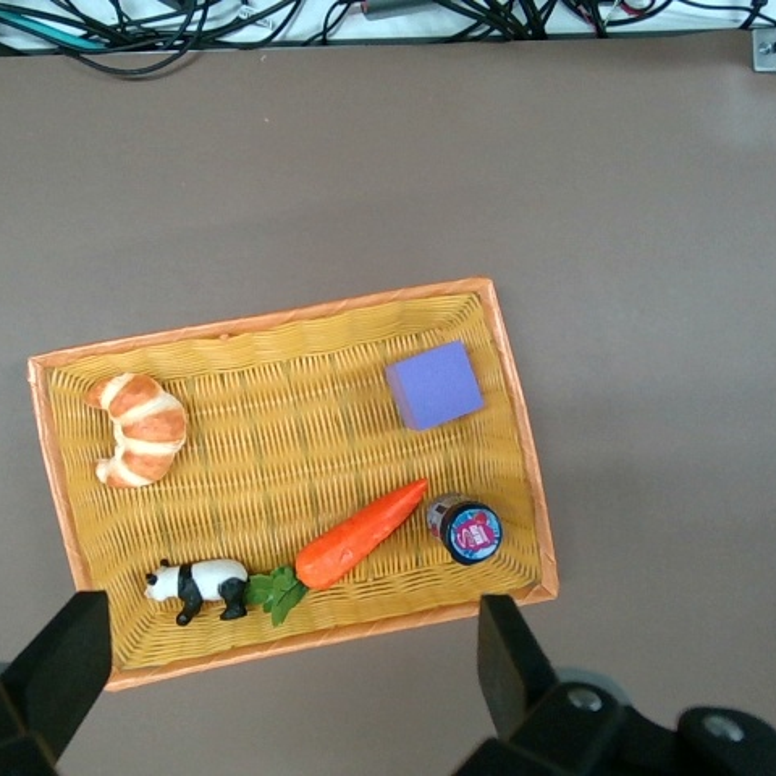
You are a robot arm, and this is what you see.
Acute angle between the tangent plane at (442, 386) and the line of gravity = 89 deg
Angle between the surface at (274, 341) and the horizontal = 64 deg
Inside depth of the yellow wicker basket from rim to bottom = 62 millimeters
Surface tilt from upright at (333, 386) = 90 deg
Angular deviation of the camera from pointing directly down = 8 deg
